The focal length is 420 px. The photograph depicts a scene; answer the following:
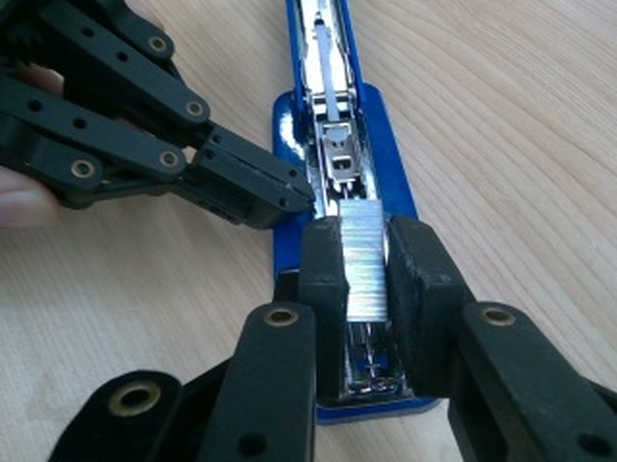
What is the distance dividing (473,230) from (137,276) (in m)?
0.133

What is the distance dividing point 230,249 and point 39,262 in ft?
0.250

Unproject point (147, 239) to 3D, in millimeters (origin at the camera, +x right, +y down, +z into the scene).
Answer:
(-64, 3, 172)

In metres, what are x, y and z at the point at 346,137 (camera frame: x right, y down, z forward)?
(0.013, -0.033, 0.146)

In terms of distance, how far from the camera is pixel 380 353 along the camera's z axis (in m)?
0.110

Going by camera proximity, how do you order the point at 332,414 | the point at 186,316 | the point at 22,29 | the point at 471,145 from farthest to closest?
1. the point at 471,145
2. the point at 186,316
3. the point at 332,414
4. the point at 22,29

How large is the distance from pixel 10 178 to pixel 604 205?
0.666ft

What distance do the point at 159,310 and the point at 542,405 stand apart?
0.458ft

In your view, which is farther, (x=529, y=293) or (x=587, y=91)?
(x=587, y=91)

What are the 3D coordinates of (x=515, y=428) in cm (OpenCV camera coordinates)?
(2.5, 2.4, 4.9)

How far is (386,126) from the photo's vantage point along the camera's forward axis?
6.85 inches

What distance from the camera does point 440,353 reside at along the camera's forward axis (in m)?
0.073

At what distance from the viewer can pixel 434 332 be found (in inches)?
2.85

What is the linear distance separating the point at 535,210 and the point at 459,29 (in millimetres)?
105

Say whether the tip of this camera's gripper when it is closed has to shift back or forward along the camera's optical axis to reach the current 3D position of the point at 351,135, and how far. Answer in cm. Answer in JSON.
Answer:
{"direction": "forward", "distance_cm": 3.6}

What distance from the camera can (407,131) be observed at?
18.5 centimetres

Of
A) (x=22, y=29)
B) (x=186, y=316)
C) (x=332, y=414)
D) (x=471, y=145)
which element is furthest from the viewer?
(x=471, y=145)

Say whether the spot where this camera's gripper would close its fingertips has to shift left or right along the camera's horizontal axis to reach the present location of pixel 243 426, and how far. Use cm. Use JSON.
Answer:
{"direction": "left", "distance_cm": 2.2}

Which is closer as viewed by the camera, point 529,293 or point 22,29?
point 22,29

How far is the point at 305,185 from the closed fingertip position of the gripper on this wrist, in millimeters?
39

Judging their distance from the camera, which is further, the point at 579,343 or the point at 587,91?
the point at 587,91

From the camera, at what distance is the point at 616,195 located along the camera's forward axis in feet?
0.545

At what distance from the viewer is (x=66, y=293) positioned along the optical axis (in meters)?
0.165

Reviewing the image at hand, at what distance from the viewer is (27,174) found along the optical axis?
10.7cm

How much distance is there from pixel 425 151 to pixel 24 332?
174 millimetres

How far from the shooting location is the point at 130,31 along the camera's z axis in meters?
0.125

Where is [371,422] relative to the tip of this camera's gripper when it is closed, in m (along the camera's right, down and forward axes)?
(0.006, 0.058, 0.027)
